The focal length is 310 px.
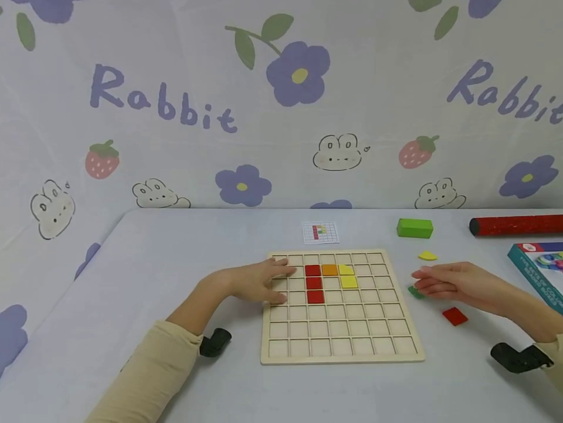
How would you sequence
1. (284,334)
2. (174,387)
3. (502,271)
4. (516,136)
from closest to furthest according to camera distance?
(174,387) < (284,334) < (502,271) < (516,136)

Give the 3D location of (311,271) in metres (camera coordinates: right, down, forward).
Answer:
(0.052, 0.116, 0.531)

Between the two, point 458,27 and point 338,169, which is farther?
point 338,169

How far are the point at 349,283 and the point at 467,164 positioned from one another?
38.4 centimetres

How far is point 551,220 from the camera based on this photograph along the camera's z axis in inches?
22.46

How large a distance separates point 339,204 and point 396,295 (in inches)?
10.49

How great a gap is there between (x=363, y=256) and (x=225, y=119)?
37.8 cm

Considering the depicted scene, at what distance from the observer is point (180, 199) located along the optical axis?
713 mm

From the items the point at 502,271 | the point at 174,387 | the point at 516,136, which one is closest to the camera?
the point at 174,387

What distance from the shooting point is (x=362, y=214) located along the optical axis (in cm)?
67.8

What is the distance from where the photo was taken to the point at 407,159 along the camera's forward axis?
0.599m

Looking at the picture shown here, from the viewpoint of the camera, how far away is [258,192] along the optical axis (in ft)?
2.193

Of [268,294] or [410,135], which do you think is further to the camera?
[410,135]

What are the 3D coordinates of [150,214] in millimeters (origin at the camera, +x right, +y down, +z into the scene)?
(-292, 8, 697)

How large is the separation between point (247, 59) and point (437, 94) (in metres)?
0.332

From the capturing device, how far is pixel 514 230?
58.3cm

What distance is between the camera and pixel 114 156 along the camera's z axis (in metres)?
0.613

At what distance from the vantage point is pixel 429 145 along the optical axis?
0.585 m

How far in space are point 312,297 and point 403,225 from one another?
248 millimetres

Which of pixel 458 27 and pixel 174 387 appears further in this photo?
pixel 458 27

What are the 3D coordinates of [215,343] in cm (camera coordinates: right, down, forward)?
(-8.7, 19.4, 41.0)

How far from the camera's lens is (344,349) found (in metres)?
0.419

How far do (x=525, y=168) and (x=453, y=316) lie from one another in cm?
43.4
